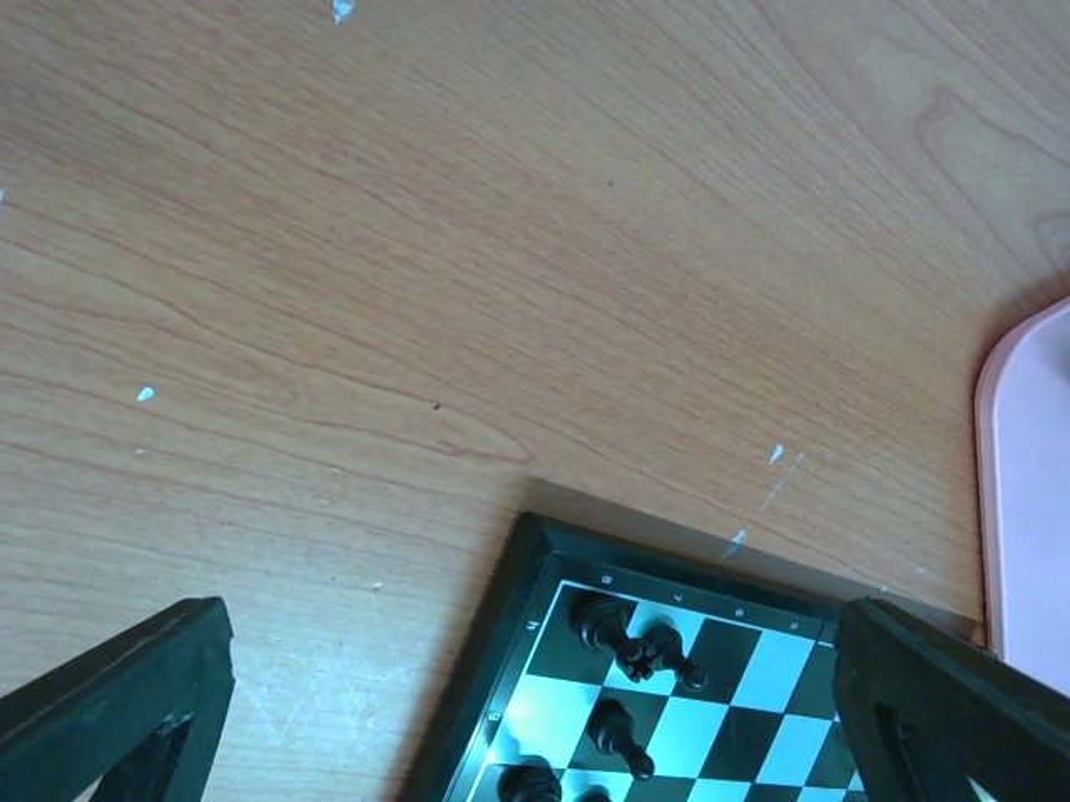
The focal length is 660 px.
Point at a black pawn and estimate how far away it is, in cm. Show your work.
Pixel: (677, 664)
Endpoints: (651, 628), (694, 691)
Span in the image = √((694 - 651)² + (691 - 628)²) = 76 px
Real span ≈ 2.4 cm
Distance = focal length × real span / span in the image = 660 × 2.4 / 76 = 20.8 cm
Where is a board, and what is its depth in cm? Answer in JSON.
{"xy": [756, 736], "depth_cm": 26.0}
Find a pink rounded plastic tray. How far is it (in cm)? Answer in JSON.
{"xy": [1024, 388], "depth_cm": 30.5}
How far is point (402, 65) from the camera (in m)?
0.17
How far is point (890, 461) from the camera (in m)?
0.28
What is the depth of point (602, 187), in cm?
19.8
